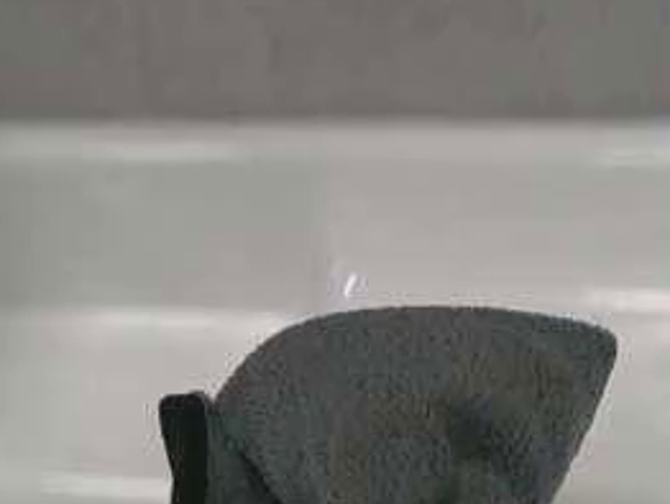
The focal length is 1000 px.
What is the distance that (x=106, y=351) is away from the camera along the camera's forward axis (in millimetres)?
366

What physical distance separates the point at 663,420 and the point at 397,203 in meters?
0.116

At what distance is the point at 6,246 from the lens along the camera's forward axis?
37.8 centimetres

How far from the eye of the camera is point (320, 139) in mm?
354

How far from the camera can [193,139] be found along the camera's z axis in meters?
0.358

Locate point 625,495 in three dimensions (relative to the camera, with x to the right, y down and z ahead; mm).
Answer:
(89, 74, 296)

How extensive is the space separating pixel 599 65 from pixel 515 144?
0.126 feet

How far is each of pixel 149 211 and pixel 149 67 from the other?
5.1cm

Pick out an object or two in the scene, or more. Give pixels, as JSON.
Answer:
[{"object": "small dark grey towel", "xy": [397, 446]}]

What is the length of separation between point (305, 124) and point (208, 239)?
0.178 ft

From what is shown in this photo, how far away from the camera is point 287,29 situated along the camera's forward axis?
0.353 metres

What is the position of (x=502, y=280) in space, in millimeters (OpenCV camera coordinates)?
(58, 10, 346)

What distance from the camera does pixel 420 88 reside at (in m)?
0.356

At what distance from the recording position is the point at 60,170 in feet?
1.192

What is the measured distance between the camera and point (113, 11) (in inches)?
14.06
